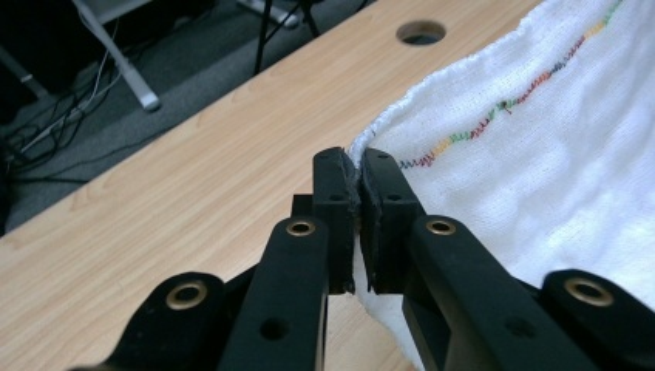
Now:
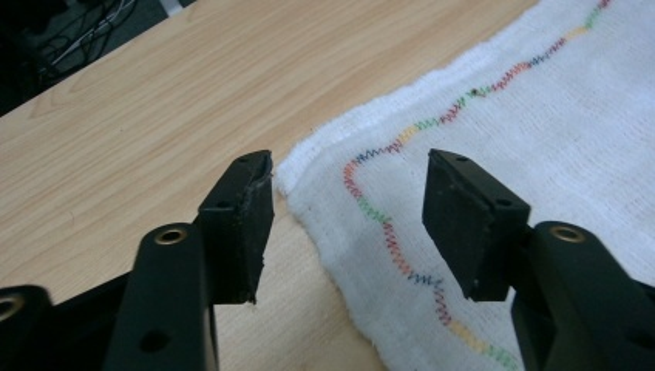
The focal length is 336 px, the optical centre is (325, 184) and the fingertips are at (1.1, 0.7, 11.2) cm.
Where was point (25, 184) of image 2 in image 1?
[74, 265]
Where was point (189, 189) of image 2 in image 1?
[217, 255]
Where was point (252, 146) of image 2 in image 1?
[262, 219]
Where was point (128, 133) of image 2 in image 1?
[160, 217]
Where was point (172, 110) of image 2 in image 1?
[194, 196]
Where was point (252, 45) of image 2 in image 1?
[252, 143]
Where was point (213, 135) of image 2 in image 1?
[231, 213]
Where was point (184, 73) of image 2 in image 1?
[200, 167]
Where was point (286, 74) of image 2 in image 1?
[281, 164]
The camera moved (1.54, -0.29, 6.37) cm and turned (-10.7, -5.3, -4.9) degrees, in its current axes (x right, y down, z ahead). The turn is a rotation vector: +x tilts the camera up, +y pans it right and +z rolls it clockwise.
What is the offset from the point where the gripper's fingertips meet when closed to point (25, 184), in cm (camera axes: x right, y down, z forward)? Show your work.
Same point in image 1: (74, 265)
Lens distortion: small
Corrected for the turn = (74, 265) rotated by (10.7, 5.3, 4.9) degrees = (121, 179)
Parallax in x = 121 - 25 = 96 px
Pixels from centre = 121 - 325 = -204 px
Depth = (focal length * move right - pixels from centre * move ahead) / parallax = (336 * 1.54 - (-204) * 6.37) / 96 = (517.44 - (-1299.48)) / 96 = 1816.92 / 96 = 18.9 cm
Right of the camera ~ -17.1 cm
Down from the camera ~ 0.0 cm
From the fingertips = (right, down, depth) - fingertips = (-17.1, 0.0, 18.9) - (1.1, 0.7, 11.2) = (-18.2, -0.7, 7.7) cm
Would closing now pinch that exact spot? no
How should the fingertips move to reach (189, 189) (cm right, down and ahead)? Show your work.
Same point in image 1: (217, 255)
Lens distortion: small
Corrected for the turn = (217, 255) rotated by (10.7, 5.3, 4.9) degrees = (249, 183)
Parallax in x = 249 - 189 = 60 px
Pixels from centre = 249 - 325 = -76 px
Depth = (focal length * move right - pixels from centre * move ahead) / parallax = (336 * 1.54 - (-76) * 6.37) / 60 = (517.44 - (-484.12)) / 60 = 1001.56 / 60 = 16.7 cm
Right of the camera = (x - centre x) * depth / focal length = (189 - 325) * 16.7 / 336 = -6.8 cm
Down from the camera = (y - centre y) * depth / focal length = (189 - 184) * 16.7 / 336 = 0.2 cm
From the fingertips = (right, down, depth) - fingertips = (-6.8, 0.2, 16.7) - (1.1, 0.7, 11.2) = (-7.9, -0.5, 5.5) cm
Would closing now pinch that exact spot? no
